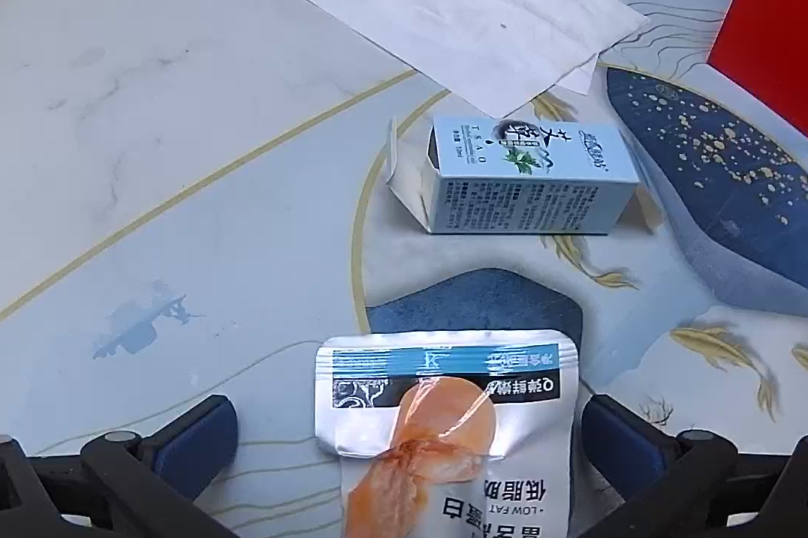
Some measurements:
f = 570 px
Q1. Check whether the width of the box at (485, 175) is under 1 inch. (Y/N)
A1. N.

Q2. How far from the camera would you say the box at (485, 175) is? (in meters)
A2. 0.176 meters.

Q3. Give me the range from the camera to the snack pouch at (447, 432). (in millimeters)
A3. 144 millimeters.

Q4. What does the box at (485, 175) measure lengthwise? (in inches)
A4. 3.4 inches.

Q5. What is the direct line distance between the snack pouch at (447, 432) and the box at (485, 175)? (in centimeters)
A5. 8.0 centimeters.

